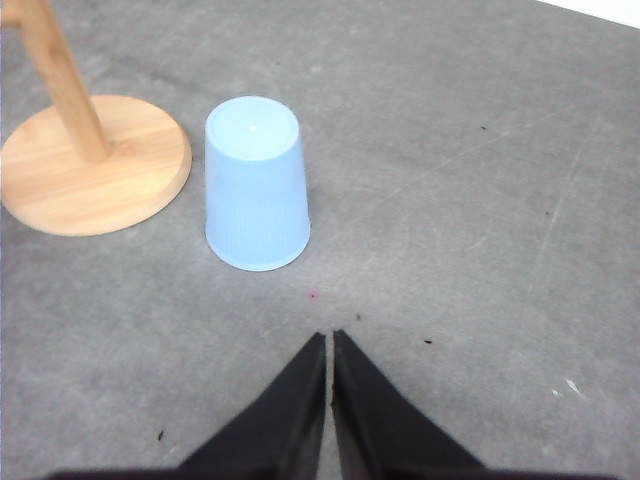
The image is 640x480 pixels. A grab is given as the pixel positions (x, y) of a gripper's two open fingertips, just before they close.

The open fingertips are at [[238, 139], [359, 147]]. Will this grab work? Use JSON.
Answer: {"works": false, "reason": "finger_hits_object"}

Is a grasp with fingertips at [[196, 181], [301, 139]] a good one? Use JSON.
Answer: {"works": true}

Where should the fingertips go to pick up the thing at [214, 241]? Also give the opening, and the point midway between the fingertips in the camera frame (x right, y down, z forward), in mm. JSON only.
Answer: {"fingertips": [[190, 173], [318, 170]], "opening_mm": 84, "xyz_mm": [-48, -45, 301]}

